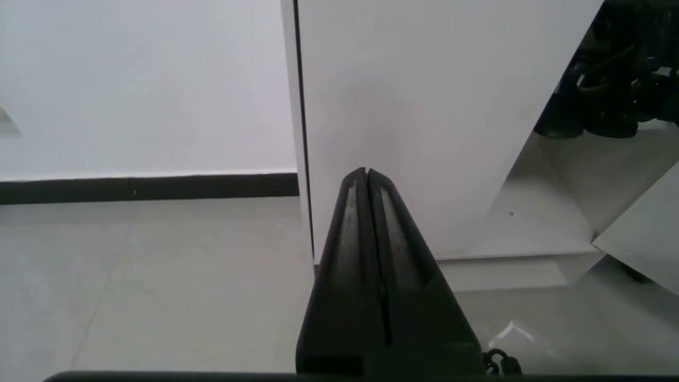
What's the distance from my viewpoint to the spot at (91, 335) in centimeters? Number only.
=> 52.6
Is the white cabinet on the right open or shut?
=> The white cabinet is open, with dark items visible inside.
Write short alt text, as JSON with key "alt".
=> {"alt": "A black gripper in front of white furniture, above a pale floor"}
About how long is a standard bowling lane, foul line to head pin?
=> About 18 metres (60 feet)
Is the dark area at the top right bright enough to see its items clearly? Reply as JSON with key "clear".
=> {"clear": false}
